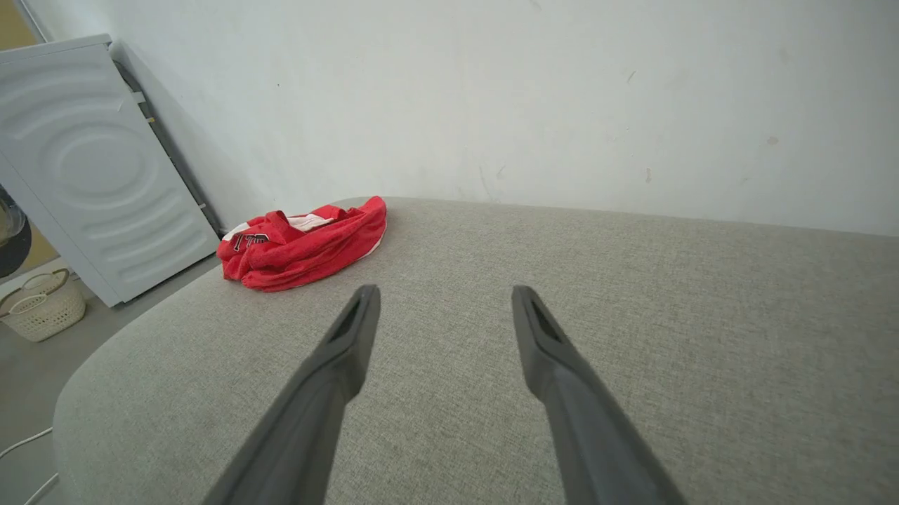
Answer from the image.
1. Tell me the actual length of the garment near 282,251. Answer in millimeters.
193
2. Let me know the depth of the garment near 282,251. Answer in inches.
13.4
